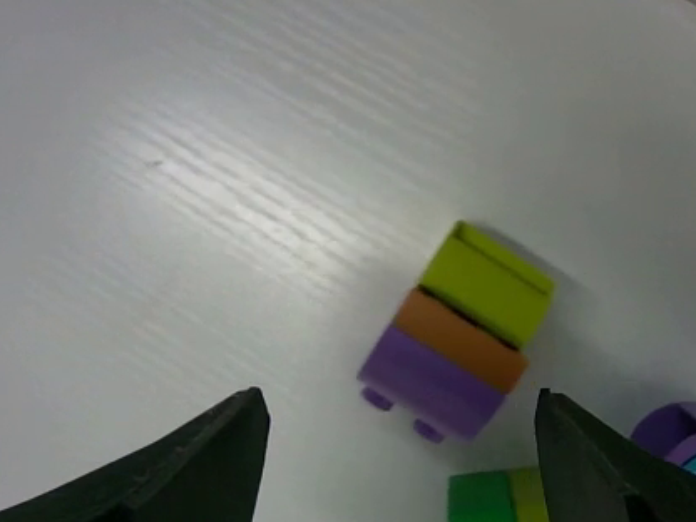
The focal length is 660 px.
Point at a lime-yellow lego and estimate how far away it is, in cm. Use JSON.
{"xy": [477, 276], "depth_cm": 18.3}
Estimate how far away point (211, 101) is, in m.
0.203
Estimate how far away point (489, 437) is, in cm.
21.5
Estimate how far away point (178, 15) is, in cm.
20.0
